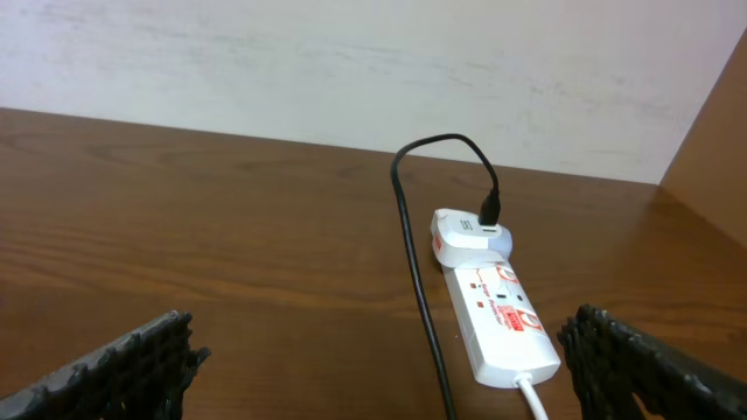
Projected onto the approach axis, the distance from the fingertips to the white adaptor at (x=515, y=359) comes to 5.1 inches.
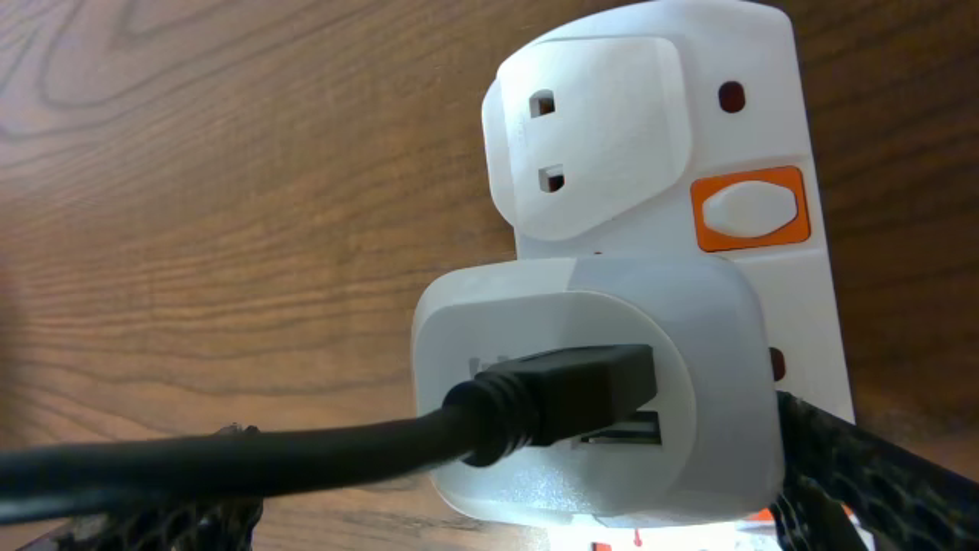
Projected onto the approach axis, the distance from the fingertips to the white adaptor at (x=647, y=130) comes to 1.4 inches.
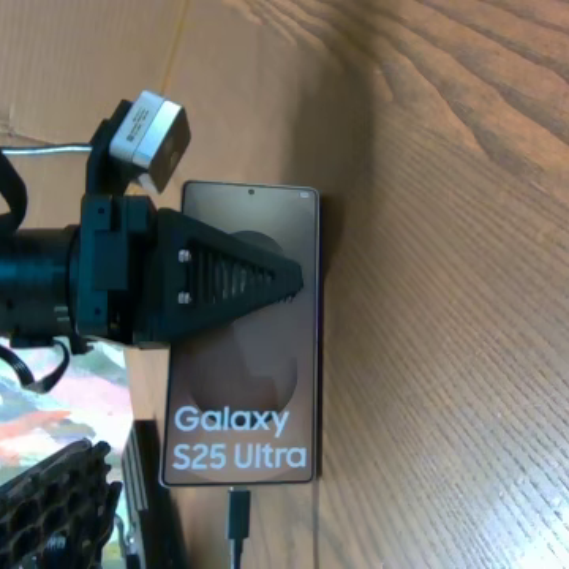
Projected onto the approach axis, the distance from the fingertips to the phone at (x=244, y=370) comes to 5.9 inches.
